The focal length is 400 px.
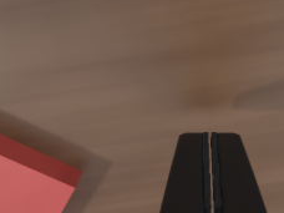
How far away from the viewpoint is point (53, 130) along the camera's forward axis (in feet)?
0.413

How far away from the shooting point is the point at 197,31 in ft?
0.343

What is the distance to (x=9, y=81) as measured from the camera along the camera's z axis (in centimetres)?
12.0

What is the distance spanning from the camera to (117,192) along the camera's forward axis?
0.439ft

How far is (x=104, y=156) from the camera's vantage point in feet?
0.419

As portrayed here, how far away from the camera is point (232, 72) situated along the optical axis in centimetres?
10.8

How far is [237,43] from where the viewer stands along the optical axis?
0.104 meters

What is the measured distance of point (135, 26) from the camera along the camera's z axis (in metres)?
0.107

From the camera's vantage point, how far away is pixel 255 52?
0.104 metres
